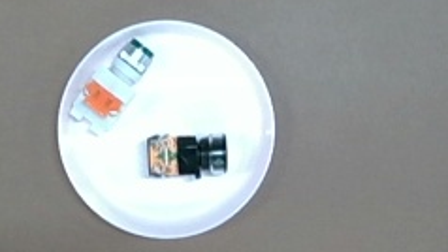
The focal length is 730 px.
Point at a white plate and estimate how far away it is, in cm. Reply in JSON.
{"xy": [200, 87], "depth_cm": 62.6}
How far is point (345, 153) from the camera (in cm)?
63.6
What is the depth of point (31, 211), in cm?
64.2
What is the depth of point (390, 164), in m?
0.636
